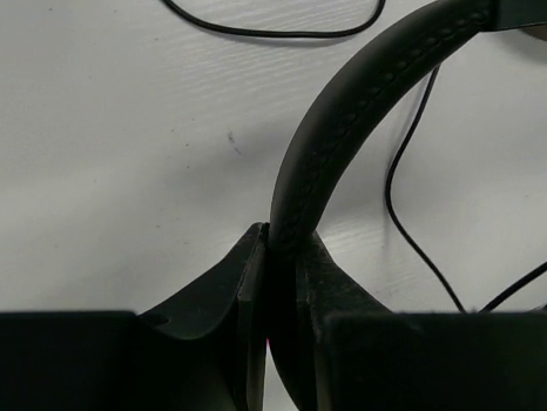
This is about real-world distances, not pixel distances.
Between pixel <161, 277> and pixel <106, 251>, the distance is 3.2 cm.
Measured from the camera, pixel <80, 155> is 23.0 cm away.
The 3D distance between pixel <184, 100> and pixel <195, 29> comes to 3.5 cm.
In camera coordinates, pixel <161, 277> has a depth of 25.7 cm.
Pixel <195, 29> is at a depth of 22.9 cm.
